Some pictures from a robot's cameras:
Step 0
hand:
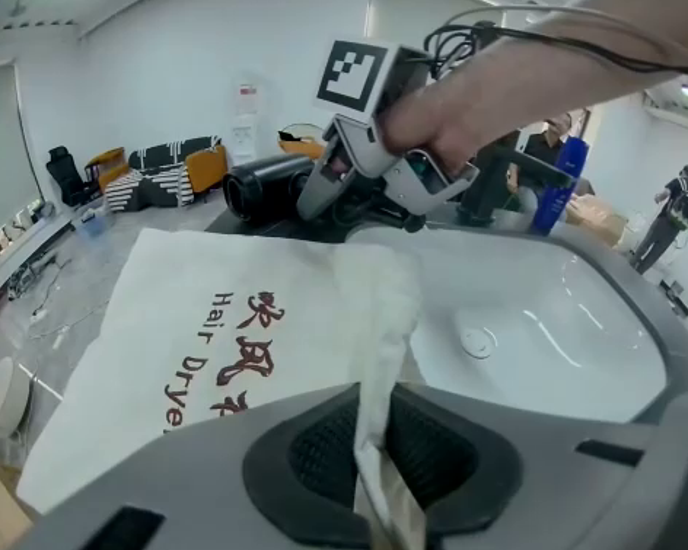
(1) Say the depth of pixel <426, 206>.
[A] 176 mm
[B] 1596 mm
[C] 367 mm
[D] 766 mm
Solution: [A]
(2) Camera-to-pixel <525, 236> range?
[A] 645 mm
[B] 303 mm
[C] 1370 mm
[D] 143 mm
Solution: [B]
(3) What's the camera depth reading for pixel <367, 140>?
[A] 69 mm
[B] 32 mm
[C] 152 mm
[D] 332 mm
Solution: [C]
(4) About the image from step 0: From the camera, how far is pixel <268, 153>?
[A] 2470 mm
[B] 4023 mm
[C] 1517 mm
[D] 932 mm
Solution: [A]
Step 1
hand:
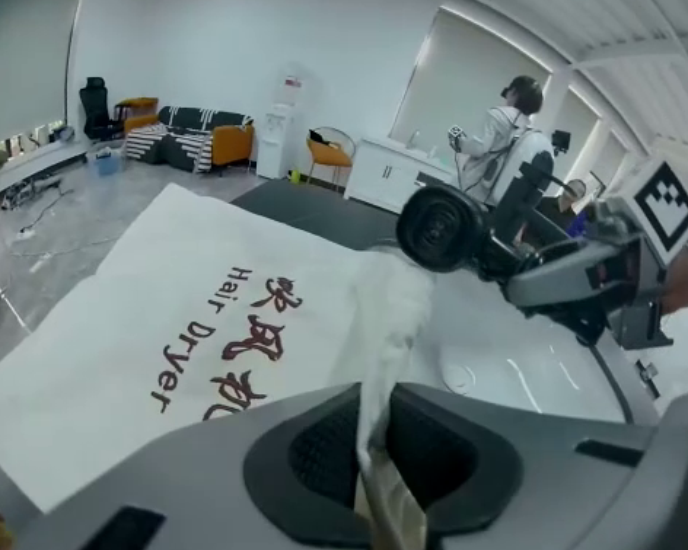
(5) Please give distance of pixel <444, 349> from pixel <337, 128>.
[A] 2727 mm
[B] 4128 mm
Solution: [A]
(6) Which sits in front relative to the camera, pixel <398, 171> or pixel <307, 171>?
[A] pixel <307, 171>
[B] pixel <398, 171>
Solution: [B]
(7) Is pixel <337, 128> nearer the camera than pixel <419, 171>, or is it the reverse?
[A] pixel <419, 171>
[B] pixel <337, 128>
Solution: [A]
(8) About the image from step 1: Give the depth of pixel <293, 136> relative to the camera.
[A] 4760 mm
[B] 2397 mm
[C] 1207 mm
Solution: [B]
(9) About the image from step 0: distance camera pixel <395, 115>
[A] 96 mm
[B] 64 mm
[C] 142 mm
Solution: [C]
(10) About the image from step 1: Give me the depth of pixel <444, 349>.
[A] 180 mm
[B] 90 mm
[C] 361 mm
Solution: [C]
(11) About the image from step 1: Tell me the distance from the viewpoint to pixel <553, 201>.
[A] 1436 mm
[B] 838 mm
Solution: [A]
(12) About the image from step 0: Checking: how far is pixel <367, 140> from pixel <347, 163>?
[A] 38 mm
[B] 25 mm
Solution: [A]
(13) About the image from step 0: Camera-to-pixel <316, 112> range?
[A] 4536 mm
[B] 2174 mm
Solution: [B]
